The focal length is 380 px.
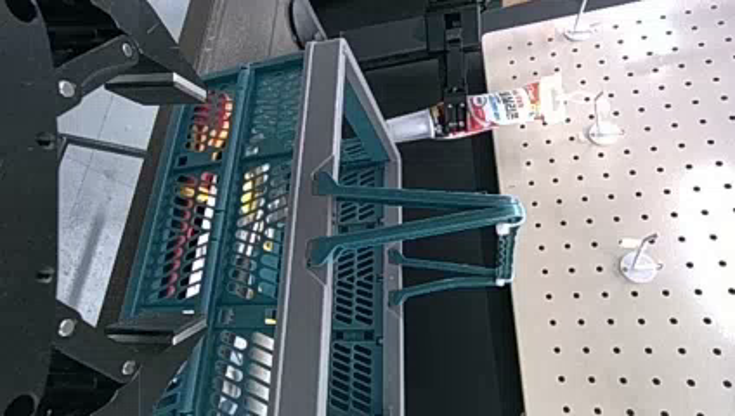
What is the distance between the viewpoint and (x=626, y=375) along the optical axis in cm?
38.3

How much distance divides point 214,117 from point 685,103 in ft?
1.794

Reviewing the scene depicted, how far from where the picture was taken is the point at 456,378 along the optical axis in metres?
0.448

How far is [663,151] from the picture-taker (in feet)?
1.488

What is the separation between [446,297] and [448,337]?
0.161ft

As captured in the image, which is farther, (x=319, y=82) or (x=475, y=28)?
(x=475, y=28)

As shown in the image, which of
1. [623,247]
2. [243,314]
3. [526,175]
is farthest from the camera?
[526,175]

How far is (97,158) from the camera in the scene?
1.013 m

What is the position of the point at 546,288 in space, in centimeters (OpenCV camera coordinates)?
(20.2, 9.6, 43.6)

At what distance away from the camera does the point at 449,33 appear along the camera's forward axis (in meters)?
0.378

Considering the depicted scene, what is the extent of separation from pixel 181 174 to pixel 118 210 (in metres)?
0.954

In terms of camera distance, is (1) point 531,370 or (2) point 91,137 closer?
(1) point 531,370

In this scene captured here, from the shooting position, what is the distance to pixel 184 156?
283 mm

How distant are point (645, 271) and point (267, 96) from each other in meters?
0.429

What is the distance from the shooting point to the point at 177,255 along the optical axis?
26.0 cm

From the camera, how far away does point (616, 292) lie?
41.3 cm

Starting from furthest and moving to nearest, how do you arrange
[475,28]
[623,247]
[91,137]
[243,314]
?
[91,137]
[623,247]
[475,28]
[243,314]

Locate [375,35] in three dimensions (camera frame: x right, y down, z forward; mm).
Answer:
(3, -295, 649)

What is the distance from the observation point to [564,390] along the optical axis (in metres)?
0.394

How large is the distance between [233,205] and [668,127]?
0.514 meters

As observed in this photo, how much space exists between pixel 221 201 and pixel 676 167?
0.501 metres

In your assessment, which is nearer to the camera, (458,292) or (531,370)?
(531,370)

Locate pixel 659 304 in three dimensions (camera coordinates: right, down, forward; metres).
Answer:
(0.305, 0.105, 0.397)
